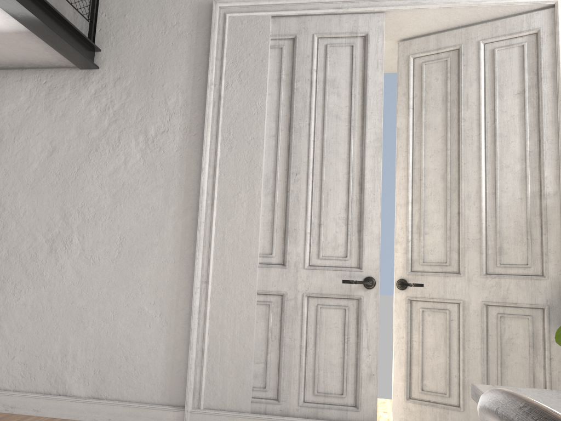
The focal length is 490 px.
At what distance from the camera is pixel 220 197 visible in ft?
10.8

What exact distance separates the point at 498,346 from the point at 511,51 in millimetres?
1934

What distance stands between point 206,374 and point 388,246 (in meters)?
41.5

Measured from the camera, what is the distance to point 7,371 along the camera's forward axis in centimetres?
336

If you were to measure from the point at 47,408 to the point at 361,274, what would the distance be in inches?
89.4

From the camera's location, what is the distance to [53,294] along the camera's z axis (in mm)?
3385

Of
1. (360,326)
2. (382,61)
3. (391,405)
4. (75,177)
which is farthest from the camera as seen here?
(391,405)

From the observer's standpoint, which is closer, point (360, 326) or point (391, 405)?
point (360, 326)

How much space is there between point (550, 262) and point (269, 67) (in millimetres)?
2214

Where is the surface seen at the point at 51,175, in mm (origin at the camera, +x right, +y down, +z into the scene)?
(-1658, -282, 3513)

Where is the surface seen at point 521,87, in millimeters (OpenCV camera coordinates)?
(1581, -835, 3191)

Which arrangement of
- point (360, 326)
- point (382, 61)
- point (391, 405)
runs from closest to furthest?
point (360, 326) < point (382, 61) < point (391, 405)

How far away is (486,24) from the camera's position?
335 centimetres

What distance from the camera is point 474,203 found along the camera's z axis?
3.23 metres

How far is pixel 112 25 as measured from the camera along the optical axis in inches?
142

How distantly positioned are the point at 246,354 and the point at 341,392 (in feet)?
2.11

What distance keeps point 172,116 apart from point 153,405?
1949 millimetres

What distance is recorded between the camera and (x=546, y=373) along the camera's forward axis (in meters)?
2.89

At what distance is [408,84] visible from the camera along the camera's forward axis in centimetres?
359

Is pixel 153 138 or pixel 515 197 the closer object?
pixel 515 197

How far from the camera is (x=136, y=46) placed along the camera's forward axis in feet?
11.6

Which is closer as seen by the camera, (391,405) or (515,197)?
(515,197)

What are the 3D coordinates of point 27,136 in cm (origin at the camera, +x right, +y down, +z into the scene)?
(-187, -58, 359)
